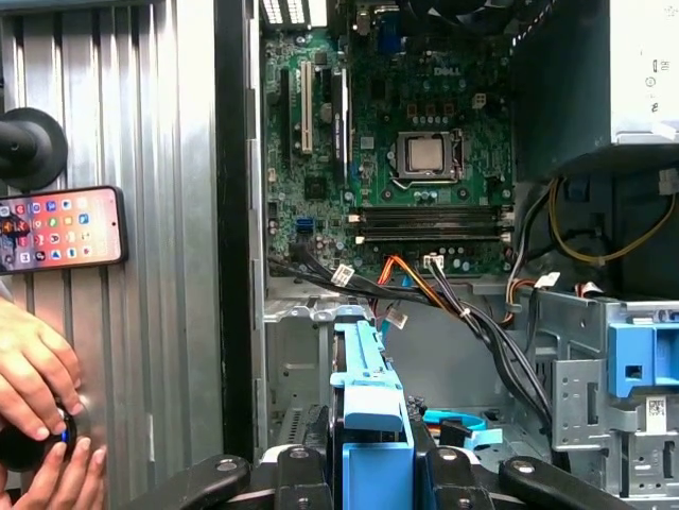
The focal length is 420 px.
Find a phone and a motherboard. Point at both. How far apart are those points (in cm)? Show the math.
Phone: pixel (67, 228), depth ≈ 42.1 cm
Motherboard: pixel (387, 137), depth ≈ 41.6 cm
Gap in the image plane ≈ 33.5 cm
Depth gap = 42.1 − 41.6 = 0.5 cm
Total distance = √(gap in the image plane² + depth gap²) = √(33.5² + 0.5²) = 33.5 cm
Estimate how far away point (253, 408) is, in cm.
26.3
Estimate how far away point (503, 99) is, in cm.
41.4
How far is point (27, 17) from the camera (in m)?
0.431
